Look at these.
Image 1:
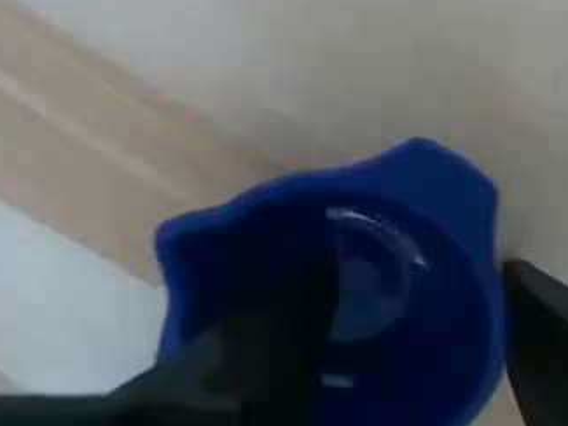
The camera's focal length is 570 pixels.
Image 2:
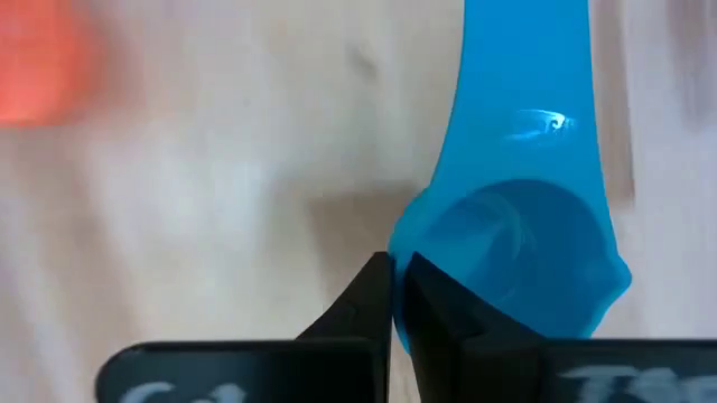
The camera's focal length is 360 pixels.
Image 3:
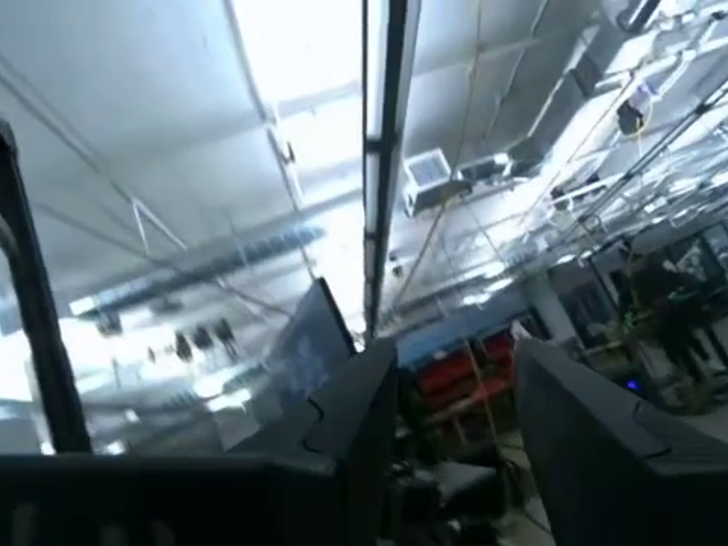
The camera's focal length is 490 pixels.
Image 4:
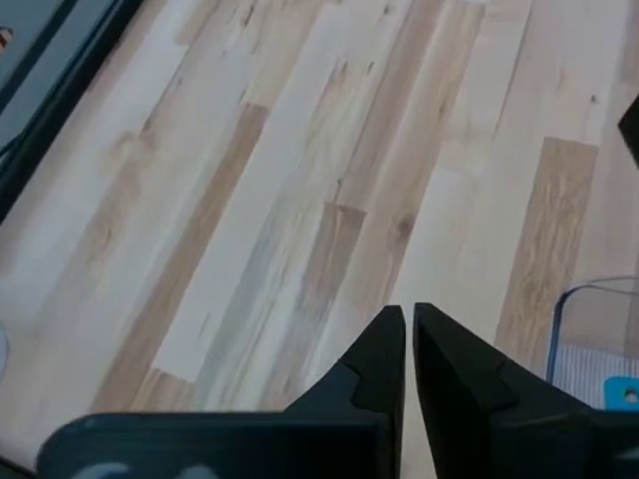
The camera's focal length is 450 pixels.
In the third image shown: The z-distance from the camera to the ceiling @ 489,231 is 178.0 in.
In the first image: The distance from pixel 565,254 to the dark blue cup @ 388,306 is 1.4 in.
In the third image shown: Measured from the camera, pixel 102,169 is 102.3 in away.
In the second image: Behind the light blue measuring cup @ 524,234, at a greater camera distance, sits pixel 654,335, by 1.0 in.
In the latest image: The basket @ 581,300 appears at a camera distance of 12.9 in.
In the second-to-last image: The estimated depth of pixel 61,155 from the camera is 96.2 in.
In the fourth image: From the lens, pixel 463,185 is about 15.2 in away.
